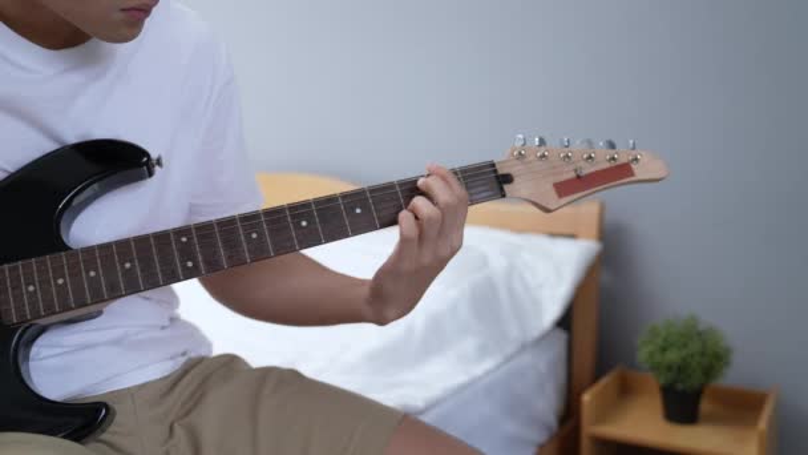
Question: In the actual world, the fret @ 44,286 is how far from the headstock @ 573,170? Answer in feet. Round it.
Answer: 2

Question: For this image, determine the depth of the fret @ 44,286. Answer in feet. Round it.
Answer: 5

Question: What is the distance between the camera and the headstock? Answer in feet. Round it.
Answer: 5

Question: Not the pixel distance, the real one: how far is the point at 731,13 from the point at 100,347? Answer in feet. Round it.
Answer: 4

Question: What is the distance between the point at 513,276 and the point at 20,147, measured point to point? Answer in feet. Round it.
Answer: 3

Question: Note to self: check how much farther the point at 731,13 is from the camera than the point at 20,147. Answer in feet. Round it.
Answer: 3

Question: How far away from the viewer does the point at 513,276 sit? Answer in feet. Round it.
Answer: 8

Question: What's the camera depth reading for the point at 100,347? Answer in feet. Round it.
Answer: 5

